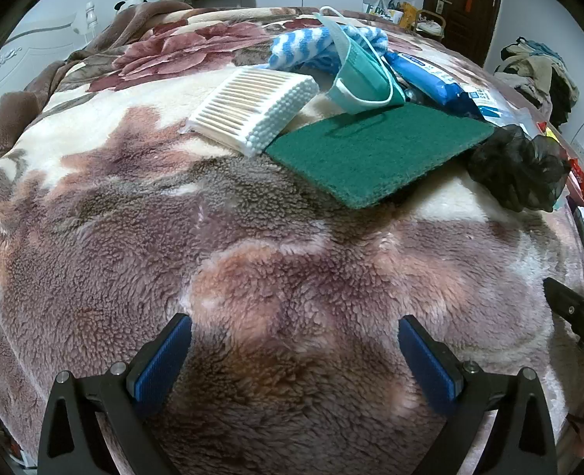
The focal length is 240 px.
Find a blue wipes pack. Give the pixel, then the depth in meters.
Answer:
(430,77), 0.142 meters

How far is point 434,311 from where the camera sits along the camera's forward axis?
89mm

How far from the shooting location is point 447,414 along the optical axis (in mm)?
47

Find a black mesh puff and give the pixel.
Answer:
(519, 169)

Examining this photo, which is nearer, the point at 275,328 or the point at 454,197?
the point at 275,328

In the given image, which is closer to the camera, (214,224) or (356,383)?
(356,383)

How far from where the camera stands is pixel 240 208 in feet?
0.400

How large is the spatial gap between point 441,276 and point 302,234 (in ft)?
0.235

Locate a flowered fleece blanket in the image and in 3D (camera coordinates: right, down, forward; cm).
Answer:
[259,239], at (-1.5, 0.1, 11.2)

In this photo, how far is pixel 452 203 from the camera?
0.125 m

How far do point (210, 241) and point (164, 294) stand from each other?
3.3cm

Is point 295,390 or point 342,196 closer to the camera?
point 295,390

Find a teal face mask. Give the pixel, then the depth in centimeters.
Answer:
(362, 81), 11.6 centimeters

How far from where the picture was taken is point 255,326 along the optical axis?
8.6cm

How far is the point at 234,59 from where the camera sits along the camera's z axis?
0.331 metres

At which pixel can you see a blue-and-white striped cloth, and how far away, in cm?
[309,48], 15.1 cm

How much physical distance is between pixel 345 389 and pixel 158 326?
78mm

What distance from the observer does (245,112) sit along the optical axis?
146mm

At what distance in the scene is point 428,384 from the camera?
6.2 centimetres

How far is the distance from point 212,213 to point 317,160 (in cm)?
6.2

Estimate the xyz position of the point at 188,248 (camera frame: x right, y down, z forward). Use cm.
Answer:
(-4.9, 0.5, 10.6)

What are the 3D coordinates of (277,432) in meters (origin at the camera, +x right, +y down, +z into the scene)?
(-0.005, 0.065, 0.061)
